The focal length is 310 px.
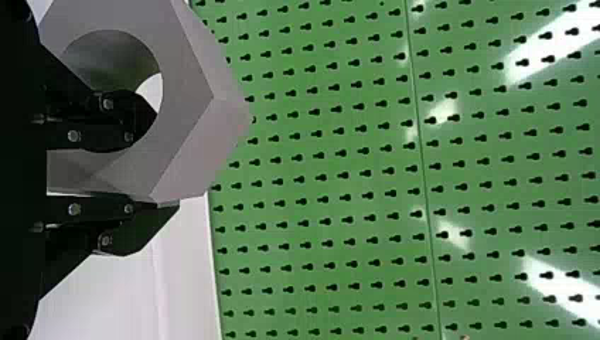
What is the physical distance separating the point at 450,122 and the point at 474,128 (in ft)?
0.17

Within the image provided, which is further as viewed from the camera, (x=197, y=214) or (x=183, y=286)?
(x=197, y=214)

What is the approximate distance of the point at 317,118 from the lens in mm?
690

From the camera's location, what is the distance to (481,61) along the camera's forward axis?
64.5cm

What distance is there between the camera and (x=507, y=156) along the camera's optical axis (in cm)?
63.3

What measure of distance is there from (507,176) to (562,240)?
6.52 inches

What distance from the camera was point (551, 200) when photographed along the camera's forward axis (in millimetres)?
620

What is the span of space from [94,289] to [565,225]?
2.862 feet

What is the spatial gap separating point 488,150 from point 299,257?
1.531 ft

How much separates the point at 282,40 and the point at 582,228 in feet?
2.45

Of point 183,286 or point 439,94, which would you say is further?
point 439,94

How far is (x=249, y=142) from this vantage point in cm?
71.5

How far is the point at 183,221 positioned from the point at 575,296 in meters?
0.81

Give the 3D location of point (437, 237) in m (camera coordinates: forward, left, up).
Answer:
(0.670, -0.300, -0.142)

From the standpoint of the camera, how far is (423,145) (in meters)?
0.66

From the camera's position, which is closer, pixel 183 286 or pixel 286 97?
pixel 183 286

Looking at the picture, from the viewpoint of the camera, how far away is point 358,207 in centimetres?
67.3

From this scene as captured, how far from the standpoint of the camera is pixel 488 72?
0.64m

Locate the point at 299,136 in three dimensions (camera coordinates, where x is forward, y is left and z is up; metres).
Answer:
(0.712, 0.005, 0.084)

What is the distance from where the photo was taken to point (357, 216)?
0.67 m

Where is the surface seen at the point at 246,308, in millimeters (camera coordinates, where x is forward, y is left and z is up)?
(699, 125, -310)
